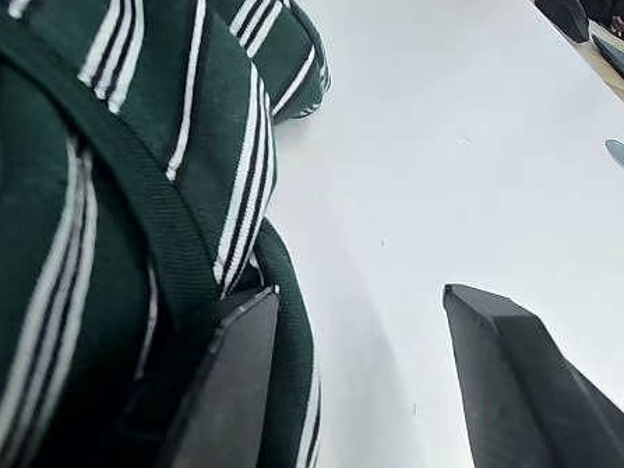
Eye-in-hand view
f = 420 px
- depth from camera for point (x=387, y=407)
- Depth: 10.9 cm.
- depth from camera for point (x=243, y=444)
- Depth: 7.6 cm.
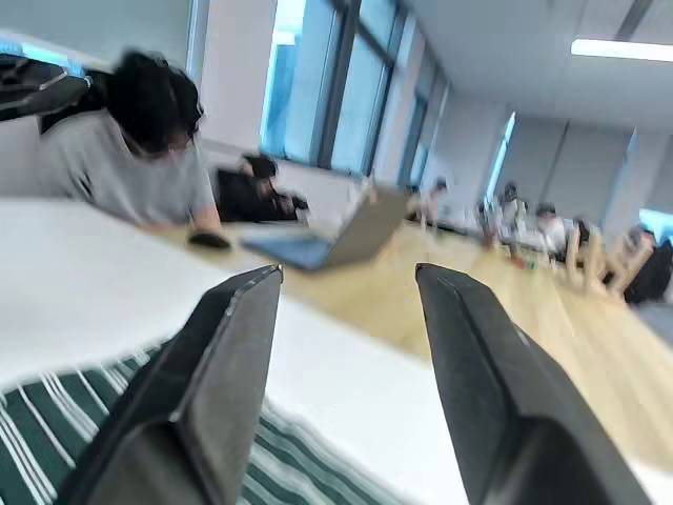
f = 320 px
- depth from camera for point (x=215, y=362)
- Depth: 5.8 cm.
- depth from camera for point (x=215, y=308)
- Depth: 6.7 cm.
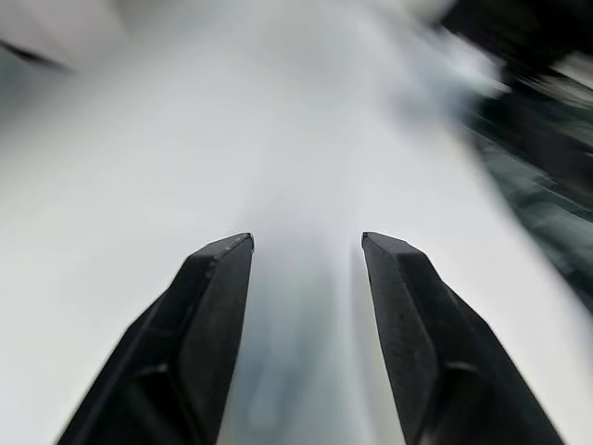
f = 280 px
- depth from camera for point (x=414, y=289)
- Depth: 6.2 cm.
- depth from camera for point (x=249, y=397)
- Depth: 8.3 cm.
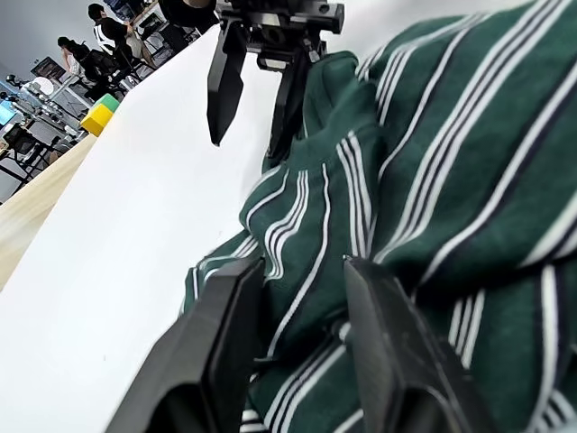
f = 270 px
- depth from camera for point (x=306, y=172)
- Depth: 13.6 cm.
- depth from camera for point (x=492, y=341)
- Depth: 7.9 cm.
